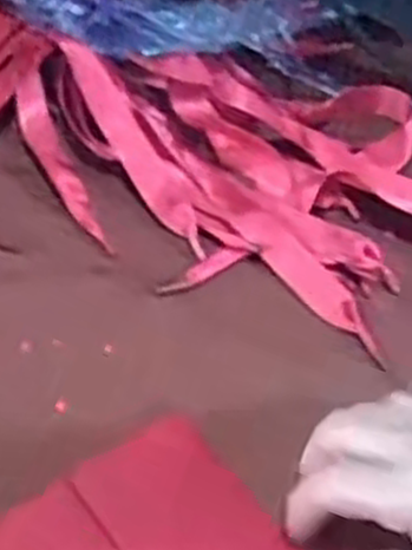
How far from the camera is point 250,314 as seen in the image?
1.575 ft

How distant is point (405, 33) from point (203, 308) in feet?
0.649

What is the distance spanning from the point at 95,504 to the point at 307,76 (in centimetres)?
28.4

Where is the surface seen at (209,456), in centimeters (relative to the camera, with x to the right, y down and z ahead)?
(0.2, 8.5, 43.1)

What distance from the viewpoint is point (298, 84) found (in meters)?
0.555

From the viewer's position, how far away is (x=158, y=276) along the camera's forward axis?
49.5 cm

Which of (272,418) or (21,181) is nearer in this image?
(272,418)

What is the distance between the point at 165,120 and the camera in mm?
529

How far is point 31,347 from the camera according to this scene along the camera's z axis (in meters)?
0.472

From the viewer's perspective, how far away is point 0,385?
0.461 m

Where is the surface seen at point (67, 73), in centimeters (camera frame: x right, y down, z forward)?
(-7.7, -11.1, 52.0)

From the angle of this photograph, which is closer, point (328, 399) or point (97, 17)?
point (328, 399)

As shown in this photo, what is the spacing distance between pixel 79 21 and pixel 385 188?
0.206m

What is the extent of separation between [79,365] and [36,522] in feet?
0.312

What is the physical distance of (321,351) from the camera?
470 mm

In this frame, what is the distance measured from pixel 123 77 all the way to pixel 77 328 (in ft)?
0.511

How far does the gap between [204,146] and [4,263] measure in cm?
13.3

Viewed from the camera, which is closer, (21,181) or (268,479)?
(268,479)

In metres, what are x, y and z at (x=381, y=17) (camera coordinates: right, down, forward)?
(0.099, -0.145, 0.535)

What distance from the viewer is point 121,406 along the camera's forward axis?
17.72 inches

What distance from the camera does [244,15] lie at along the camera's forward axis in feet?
1.778
